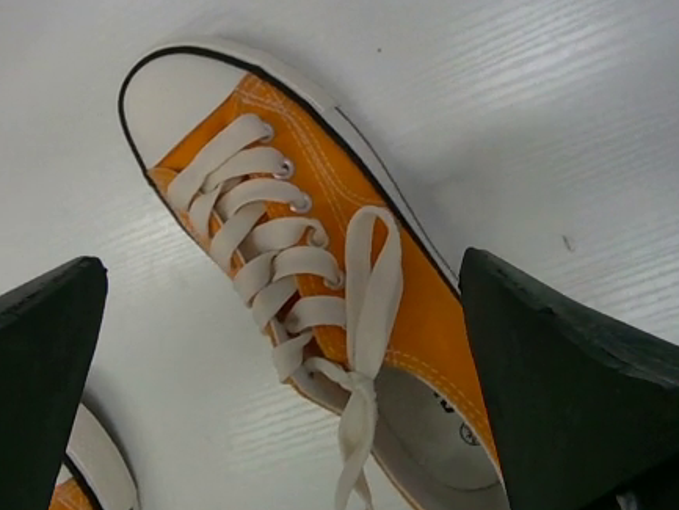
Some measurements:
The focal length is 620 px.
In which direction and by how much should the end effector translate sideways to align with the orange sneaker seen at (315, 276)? 0.010m right
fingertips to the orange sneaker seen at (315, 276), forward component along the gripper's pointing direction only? about 0.043m
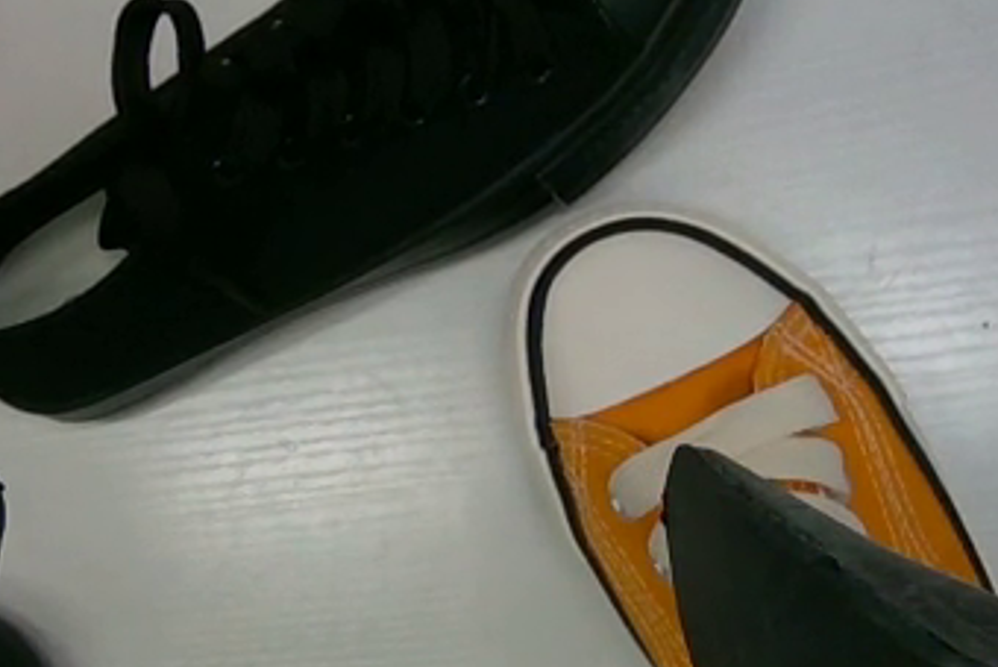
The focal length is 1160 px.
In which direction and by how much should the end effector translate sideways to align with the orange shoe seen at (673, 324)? 0.077m right
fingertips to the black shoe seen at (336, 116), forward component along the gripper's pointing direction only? about 0.137m
